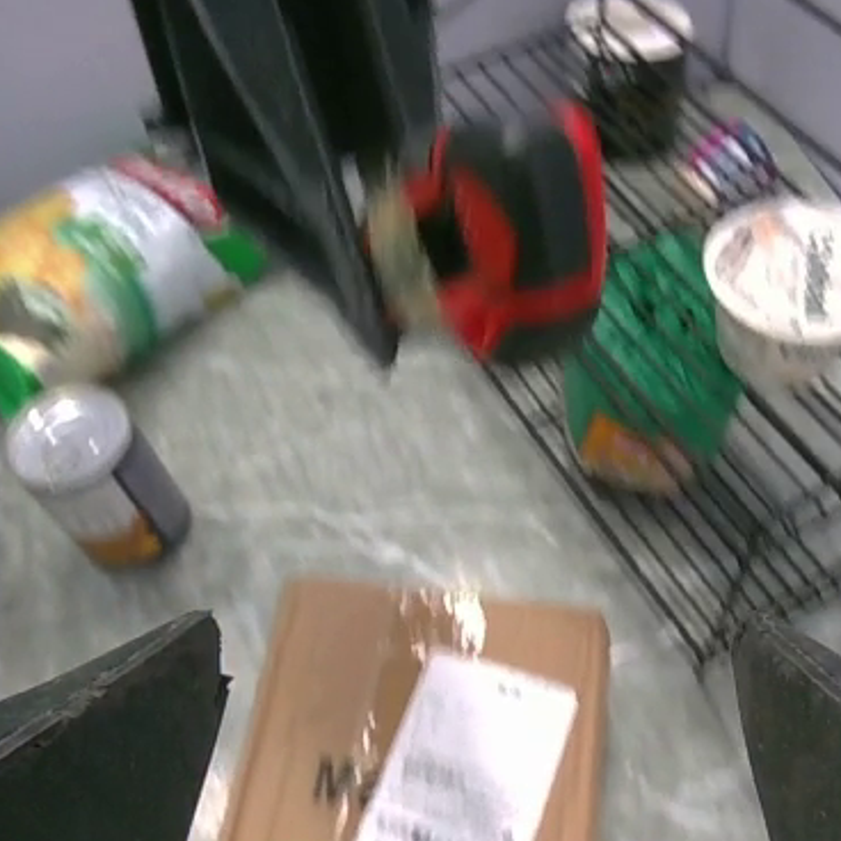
Looking at this image, would you say the white cup sits more than 10 inches from the gripper's fingertips in a direct line? -> yes
With the gripper camera fixed, should the green packet be shifted right or left to centre it horizontally? -> left
In comparison with the white cup, is the box at (474, 643) positioned left or right in the photo? -> left
On screen, must the box at (474, 643) move down or up to reach the green packet? -> up
